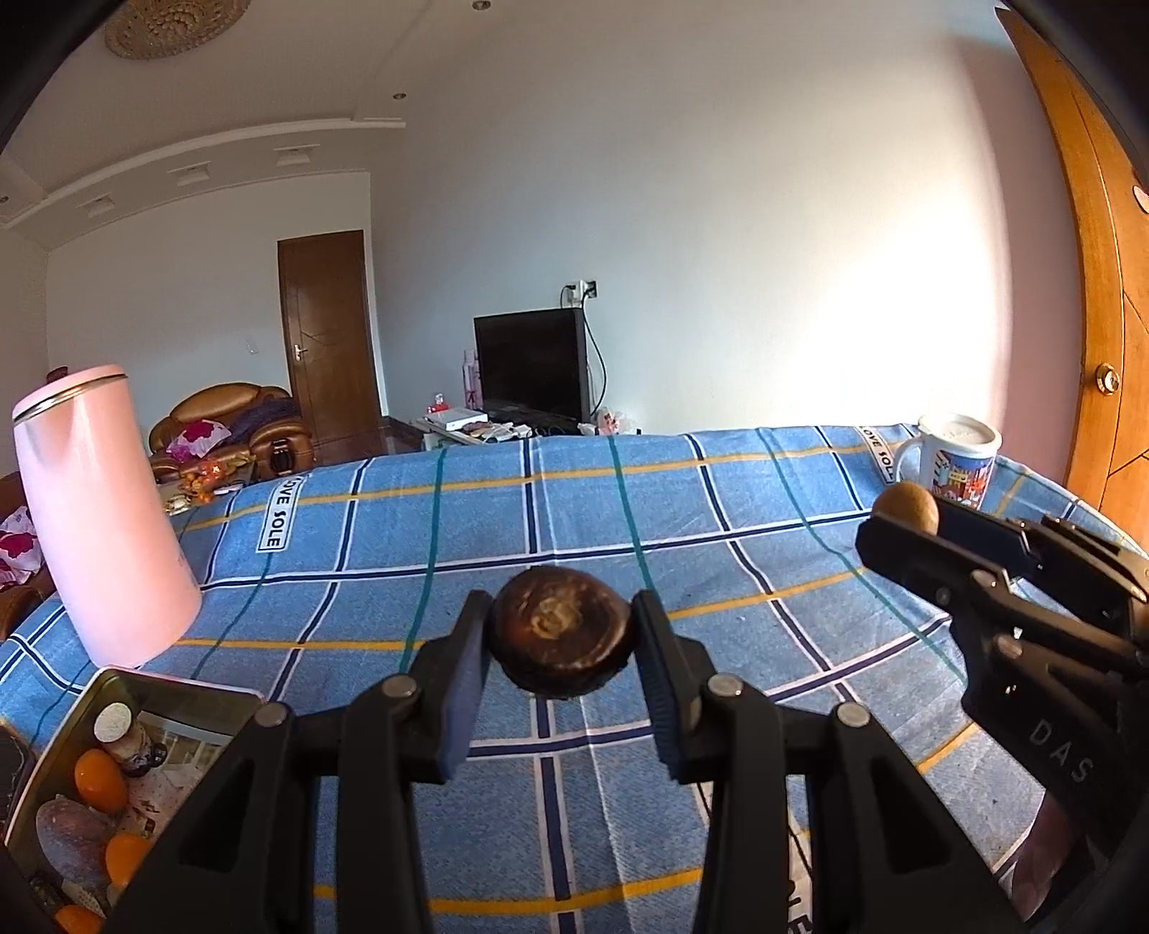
toward the dark television, the camera-relative depth direction for the blue checked cloth at (564, 825): farther
the depth move for the dark television to reach the dark brown fruit at (560, 634), relative to the camera, is closer
The answer for where the dark television is vertically in the image relative to the dark brown fruit at (560, 634) is up.
The vertical direction in the picture that takes the dark brown fruit at (560, 634) to the blue checked cloth at (564, 825) is down.
